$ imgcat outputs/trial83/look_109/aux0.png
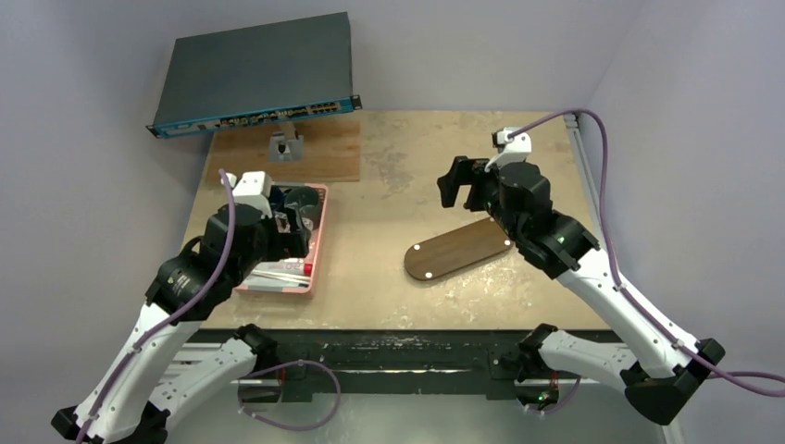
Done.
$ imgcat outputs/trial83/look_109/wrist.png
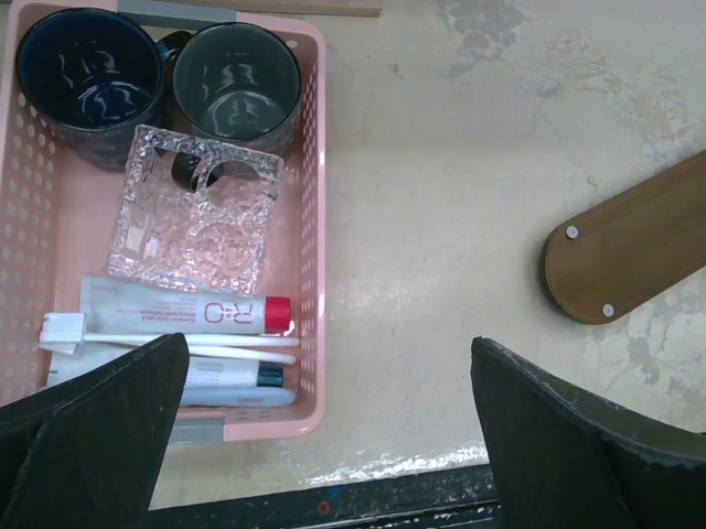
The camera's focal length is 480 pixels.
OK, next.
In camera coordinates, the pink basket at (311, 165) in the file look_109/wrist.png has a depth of 14.3 inches.
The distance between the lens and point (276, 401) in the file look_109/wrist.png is 13.6 inches.
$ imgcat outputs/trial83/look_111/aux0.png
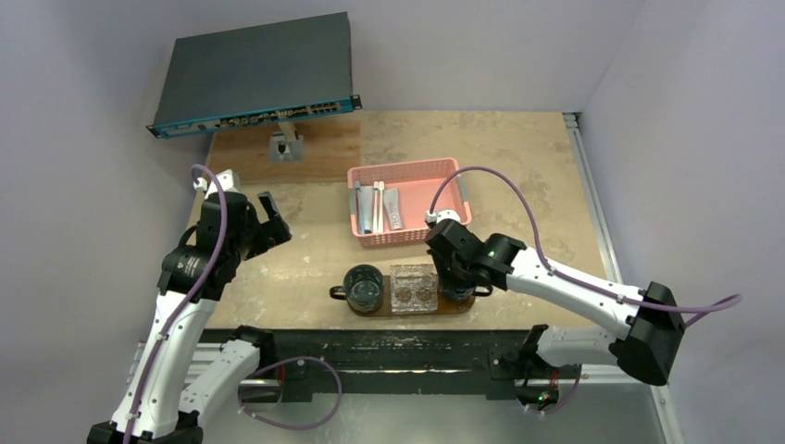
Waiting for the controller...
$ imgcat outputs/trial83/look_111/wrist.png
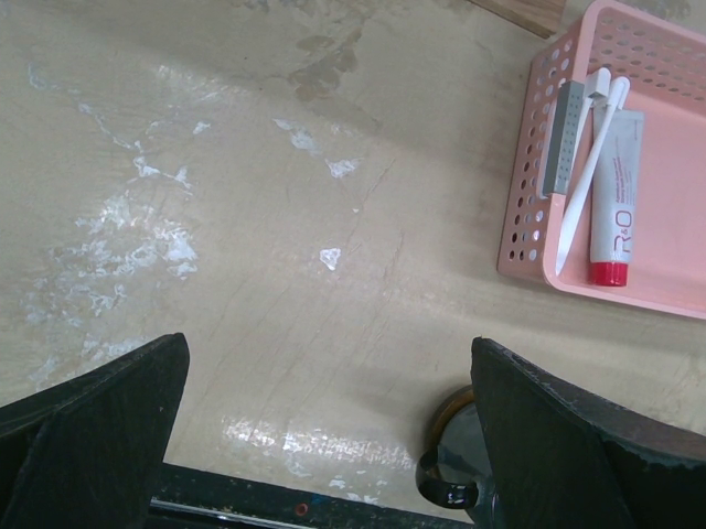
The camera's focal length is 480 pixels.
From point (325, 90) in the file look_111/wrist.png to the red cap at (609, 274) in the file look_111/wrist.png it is 11.1 inches.
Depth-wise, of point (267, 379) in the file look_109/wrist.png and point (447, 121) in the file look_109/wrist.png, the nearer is point (267, 379) in the file look_109/wrist.png.
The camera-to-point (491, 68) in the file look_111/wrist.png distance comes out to 15.9 inches.
